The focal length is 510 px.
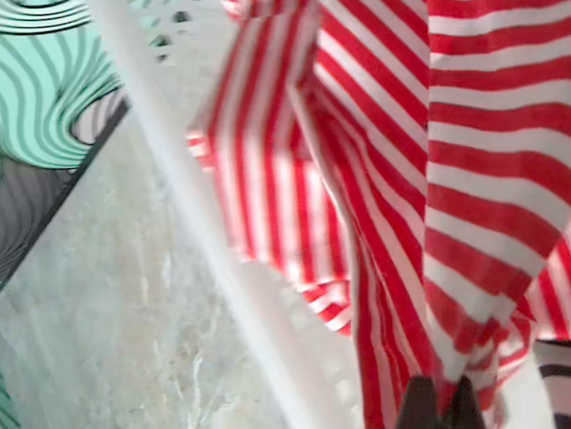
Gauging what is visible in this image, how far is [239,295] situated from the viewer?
227 mm

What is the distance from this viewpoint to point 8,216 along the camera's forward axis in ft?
2.331

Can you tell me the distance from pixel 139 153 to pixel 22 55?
10.9 centimetres

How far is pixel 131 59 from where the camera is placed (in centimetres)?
24.7

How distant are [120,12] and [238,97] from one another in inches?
4.08

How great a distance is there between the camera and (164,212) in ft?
1.606

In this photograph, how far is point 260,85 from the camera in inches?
7.13

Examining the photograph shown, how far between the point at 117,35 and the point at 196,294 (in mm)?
269

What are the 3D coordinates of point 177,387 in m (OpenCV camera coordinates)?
(-0.086, 0.141, 0.548)

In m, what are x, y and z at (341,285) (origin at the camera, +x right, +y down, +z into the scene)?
(0.021, 0.022, 0.184)

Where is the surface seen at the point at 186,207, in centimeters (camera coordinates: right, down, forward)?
(-3.8, -0.5, 24.0)

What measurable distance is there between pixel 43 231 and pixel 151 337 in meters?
0.253

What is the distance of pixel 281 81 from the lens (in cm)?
17.9

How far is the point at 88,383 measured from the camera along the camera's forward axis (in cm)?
70.6

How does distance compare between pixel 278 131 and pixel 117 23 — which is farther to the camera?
pixel 117 23

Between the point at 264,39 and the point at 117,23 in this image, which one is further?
the point at 117,23

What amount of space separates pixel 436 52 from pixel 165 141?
0.515ft

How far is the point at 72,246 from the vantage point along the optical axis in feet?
2.129

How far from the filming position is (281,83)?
7.03 inches

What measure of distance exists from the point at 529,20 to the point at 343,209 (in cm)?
7.6
